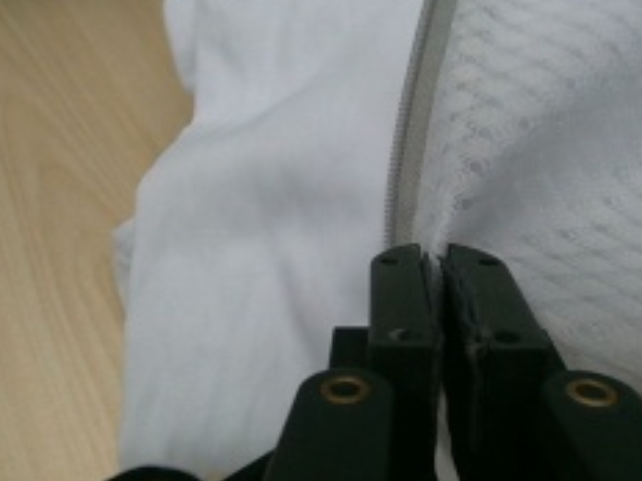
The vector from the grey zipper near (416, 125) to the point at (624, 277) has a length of 5 centimeters.
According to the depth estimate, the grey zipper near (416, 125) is 12 centimeters from the camera.
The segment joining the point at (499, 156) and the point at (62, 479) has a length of 14 centimeters.
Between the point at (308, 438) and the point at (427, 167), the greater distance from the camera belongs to the point at (427, 167).
